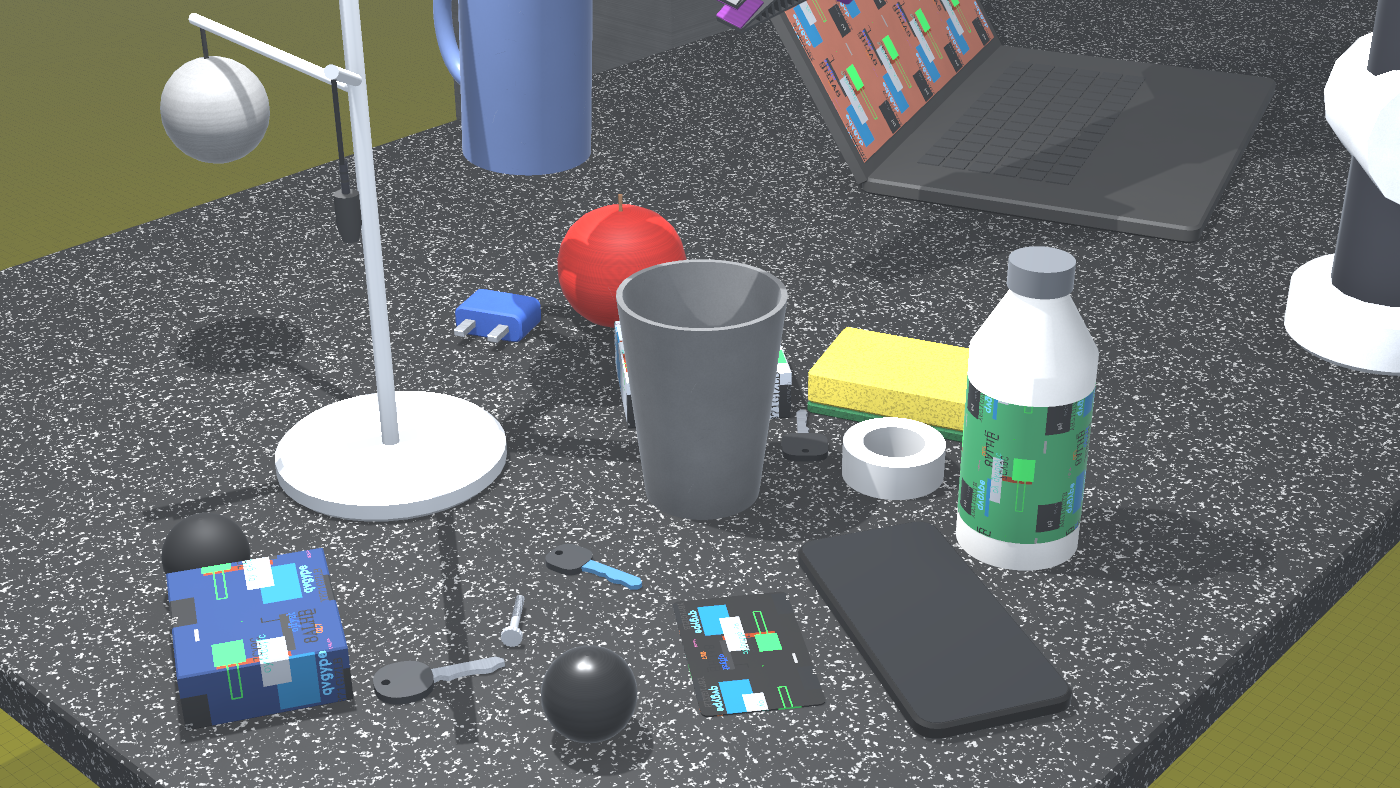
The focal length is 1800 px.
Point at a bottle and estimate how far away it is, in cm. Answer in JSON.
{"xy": [1027, 419], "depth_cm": 82.2}
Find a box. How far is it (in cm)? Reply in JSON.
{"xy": [257, 638], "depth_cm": 76.5}
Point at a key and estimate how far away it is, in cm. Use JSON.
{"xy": [422, 678], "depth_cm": 78.0}
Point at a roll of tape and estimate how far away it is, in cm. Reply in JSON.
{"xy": [893, 458], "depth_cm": 91.6}
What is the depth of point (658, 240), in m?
1.061
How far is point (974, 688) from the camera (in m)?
0.765
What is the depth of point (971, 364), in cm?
83.6
